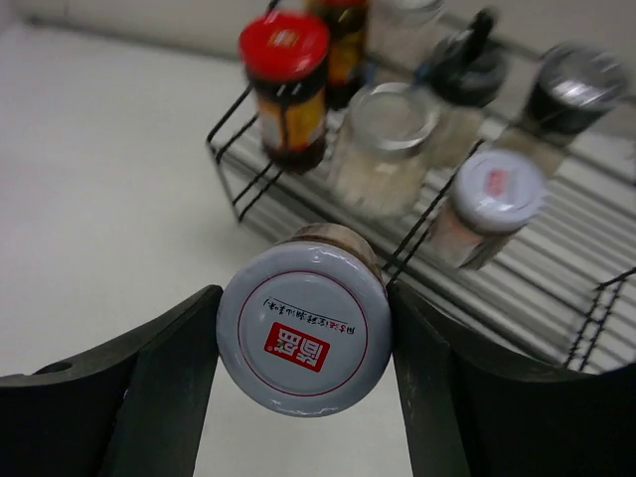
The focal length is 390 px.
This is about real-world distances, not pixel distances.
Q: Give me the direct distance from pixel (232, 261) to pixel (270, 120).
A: 22.9cm
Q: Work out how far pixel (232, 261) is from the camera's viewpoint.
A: 50.4cm
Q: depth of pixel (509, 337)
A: 45.6cm
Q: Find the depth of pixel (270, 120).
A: 32.8cm
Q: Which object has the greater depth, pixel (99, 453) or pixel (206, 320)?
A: pixel (206, 320)
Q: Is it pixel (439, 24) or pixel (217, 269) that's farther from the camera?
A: pixel (217, 269)
